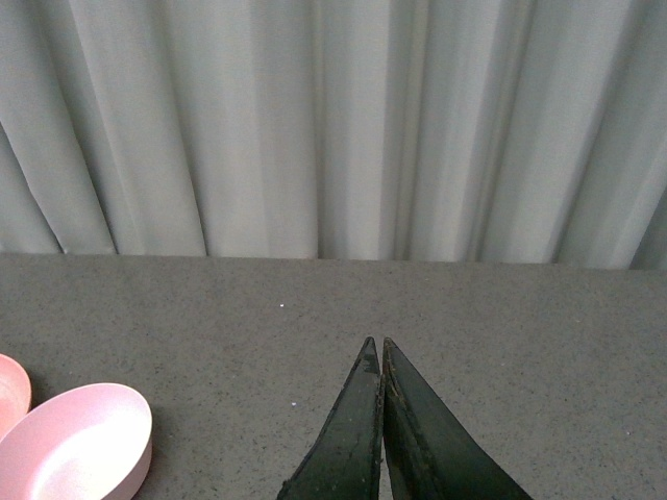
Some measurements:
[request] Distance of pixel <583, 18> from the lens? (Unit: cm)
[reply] The depth is 47.2cm.
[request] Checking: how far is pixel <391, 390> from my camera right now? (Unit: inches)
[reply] Pixel <391, 390> sits about 3.2in away.
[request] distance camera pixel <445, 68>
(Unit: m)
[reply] Roughly 0.521m from the viewpoint.
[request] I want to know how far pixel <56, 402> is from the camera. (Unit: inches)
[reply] I'd say 14.0in.
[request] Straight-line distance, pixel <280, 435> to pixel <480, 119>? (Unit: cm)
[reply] roughly 44.3cm
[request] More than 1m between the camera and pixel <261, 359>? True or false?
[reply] False
